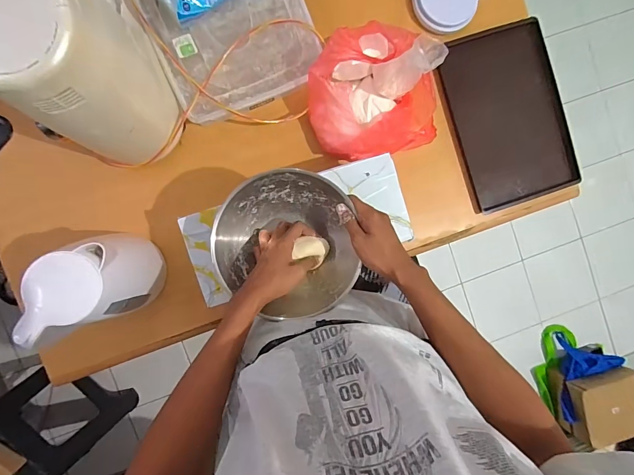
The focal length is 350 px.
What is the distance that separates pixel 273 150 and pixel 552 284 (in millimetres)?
1492

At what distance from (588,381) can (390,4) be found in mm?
1663

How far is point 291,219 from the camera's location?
0.60 m

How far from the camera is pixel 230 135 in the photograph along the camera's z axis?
0.75m

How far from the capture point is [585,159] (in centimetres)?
184.0

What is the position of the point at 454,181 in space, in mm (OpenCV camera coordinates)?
(302, -121, 765)

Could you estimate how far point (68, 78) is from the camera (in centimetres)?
40.0

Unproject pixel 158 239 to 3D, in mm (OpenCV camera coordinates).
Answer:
(-335, 6, 748)

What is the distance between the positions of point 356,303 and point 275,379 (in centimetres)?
20.9

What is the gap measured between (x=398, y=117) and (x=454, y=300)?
43.39 inches

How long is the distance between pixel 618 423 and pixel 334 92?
1.78m

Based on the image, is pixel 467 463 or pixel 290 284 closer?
pixel 467 463

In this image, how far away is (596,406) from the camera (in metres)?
1.42

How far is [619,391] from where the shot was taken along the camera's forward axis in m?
1.40

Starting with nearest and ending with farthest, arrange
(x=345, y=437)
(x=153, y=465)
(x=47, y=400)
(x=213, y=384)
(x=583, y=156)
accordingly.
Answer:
(x=345, y=437)
(x=153, y=465)
(x=213, y=384)
(x=47, y=400)
(x=583, y=156)

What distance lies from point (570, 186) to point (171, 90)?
0.87 m

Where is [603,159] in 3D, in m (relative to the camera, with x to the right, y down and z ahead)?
(1.463, -0.397, 1.771)

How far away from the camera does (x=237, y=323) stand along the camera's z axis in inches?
18.09

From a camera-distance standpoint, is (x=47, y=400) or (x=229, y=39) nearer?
(x=229, y=39)

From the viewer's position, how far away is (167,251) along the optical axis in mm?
765

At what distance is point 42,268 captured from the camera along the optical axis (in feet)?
1.64

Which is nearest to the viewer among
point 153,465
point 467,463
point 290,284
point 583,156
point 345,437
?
point 467,463

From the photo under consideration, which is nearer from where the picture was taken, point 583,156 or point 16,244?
point 16,244
